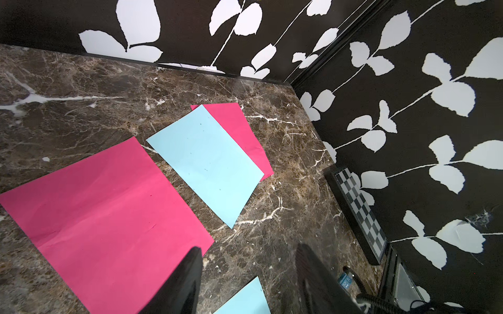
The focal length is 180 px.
Longest visible extent of the large pale blue paper sheet at x=194, y=144? Somewhere around 0.210 m.
Depth of the large pale blue paper sheet at x=194, y=144 from the viewer? 0.354 m, roughly.
What's the length of the vector from the large pale blue paper sheet at x=194, y=144 to the magenta sheet at x=103, y=215? I get 0.175 m.
